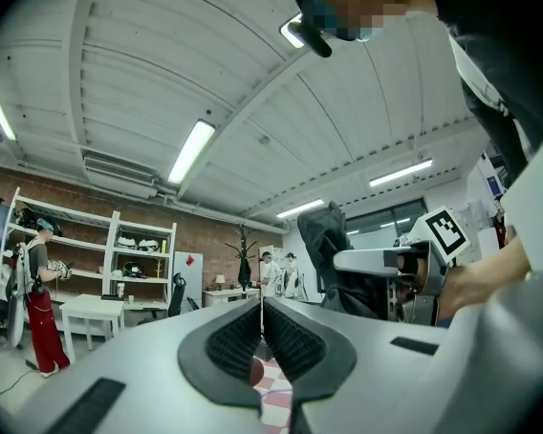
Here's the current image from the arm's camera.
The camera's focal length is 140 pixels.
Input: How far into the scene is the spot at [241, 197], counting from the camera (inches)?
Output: About 121.8 in.
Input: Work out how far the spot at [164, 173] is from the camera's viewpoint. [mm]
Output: About 2038 mm.
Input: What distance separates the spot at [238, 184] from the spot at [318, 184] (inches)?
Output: About 58.4 in.
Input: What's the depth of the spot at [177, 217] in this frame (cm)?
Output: About 260.0 cm.
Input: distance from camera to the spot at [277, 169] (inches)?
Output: About 91.9 in.
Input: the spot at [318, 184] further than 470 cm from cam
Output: No.
